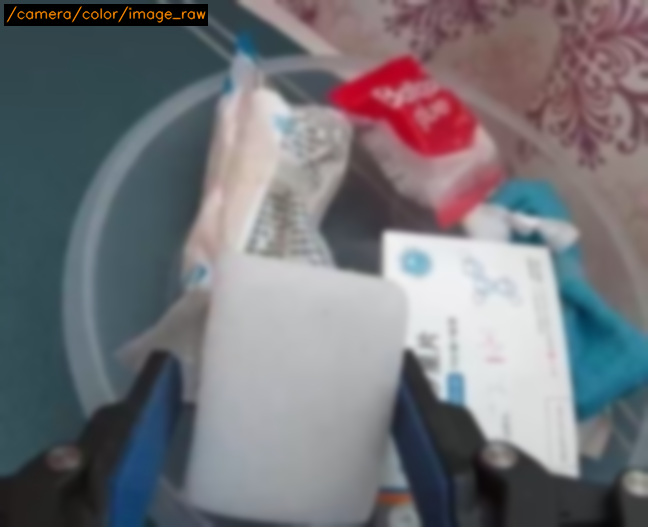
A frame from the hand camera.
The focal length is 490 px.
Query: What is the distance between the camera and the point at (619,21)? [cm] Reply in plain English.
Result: 17.8 centimetres or so.
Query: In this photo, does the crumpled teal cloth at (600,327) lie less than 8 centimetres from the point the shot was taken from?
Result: No
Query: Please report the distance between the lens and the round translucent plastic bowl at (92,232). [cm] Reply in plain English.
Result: Looks like 13.8 centimetres.
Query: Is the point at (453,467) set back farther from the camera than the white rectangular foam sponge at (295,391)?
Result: No
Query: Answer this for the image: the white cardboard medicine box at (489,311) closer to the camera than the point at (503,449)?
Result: No
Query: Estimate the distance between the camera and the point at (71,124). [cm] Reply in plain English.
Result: Around 20.3 centimetres.
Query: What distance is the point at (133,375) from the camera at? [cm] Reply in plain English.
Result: 12.4 centimetres or so.
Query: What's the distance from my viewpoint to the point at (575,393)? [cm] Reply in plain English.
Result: Roughly 14.5 centimetres.
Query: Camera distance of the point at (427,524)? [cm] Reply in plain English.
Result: It's roughly 8.1 centimetres from the lens.
